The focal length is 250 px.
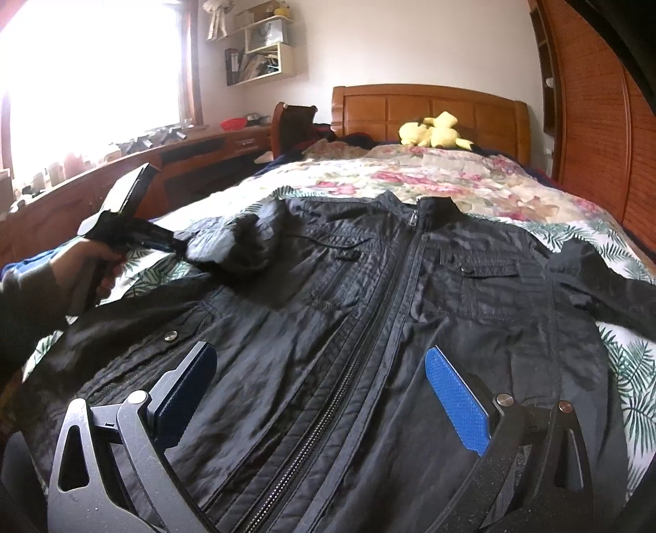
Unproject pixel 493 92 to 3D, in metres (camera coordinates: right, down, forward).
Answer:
(1.225, -1.277, 1.121)

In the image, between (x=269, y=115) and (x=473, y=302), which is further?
(x=269, y=115)

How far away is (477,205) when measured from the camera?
0.56 m

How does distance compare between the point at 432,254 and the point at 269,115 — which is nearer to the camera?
the point at 432,254

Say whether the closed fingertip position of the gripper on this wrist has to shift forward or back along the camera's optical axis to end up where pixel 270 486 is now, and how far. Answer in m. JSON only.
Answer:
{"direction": "back", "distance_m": 0.030}

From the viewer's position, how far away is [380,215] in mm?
451

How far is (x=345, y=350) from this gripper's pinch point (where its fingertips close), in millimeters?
78

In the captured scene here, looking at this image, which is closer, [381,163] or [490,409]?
[490,409]

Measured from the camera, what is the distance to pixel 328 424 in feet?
0.46

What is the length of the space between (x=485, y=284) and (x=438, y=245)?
10.5cm

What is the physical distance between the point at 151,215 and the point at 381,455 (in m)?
1.33

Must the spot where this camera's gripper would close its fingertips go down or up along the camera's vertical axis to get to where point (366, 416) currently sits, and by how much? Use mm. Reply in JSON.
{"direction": "down", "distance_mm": 57}

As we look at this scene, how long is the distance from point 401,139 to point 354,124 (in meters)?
0.42

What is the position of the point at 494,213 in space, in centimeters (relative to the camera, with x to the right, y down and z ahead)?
(41.6, -14.0, 49.2)

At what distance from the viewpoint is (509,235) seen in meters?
0.34

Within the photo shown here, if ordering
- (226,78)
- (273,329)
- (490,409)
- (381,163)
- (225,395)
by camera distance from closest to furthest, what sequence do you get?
(490,409) → (225,395) → (273,329) → (381,163) → (226,78)

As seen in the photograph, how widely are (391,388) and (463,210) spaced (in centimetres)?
51.9

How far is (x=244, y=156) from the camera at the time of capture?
5.114ft

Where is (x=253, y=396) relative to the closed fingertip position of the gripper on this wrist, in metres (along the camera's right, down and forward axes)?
(-0.048, 0.049, 0.026)

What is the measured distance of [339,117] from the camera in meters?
1.64

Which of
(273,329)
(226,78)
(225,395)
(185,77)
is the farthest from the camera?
(226,78)

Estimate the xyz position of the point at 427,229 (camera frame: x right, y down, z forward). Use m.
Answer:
(0.183, -0.073, 0.404)

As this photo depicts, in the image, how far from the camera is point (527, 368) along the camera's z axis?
144mm

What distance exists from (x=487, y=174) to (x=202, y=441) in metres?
1.32

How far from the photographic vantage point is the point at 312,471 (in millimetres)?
109

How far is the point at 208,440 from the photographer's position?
119 millimetres

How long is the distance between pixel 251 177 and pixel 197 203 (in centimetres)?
37.8
